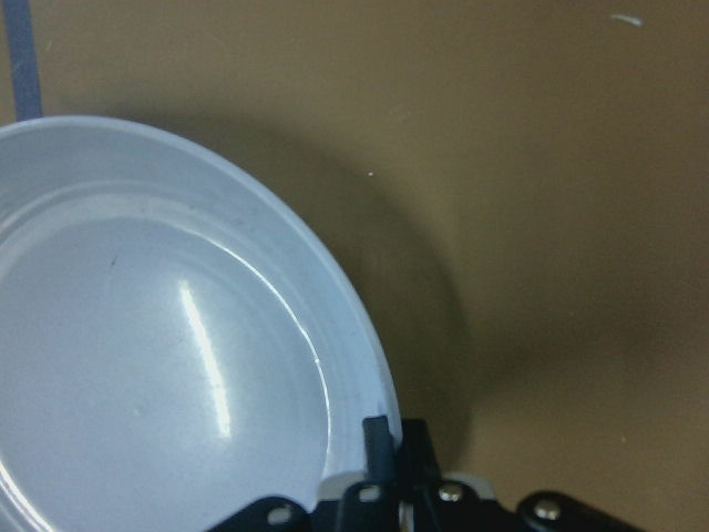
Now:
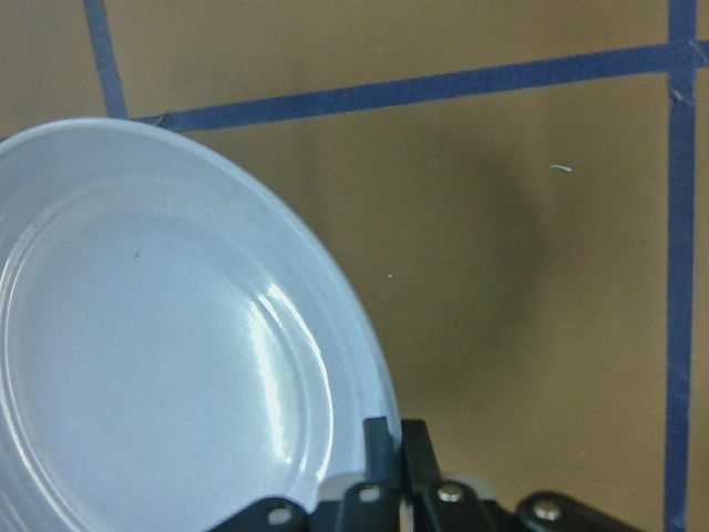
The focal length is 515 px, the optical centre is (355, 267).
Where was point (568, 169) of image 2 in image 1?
[635, 23]
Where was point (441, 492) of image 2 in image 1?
on the gripper
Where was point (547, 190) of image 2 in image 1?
[602, 53]
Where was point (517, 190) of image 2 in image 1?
[560, 52]
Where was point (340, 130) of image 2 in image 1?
out of view
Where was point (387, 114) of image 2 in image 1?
out of view
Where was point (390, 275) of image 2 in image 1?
[371, 173]
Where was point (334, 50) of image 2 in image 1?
out of view
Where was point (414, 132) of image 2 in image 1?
out of view
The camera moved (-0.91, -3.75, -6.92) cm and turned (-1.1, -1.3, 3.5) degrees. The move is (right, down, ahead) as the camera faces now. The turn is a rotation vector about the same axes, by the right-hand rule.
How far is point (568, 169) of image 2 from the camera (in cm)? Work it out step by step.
Same point in image 1: (635, 23)
Lens distortion: small
Corrected for the turn = (635, 23) rotated by (1.1, 1.3, -3.5) degrees = (637, -10)
Shift in y = -10 − 169 = -179 px
Pixels from centre = -10 − 267 = -277 px
Depth = (focal length × move down − pixels from centre × move ahead) / shift = (515 × (-3.75) − (-277) × (-6.92)) / (-179) = (-1931.25 − 1916.84) / (-179) = -3848.09 / (-179) = 21.5 cm
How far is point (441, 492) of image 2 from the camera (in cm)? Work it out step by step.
Same point in image 1: it moves with the camera, so can't triangulate
Depth by eye ≈ 11.3 cm
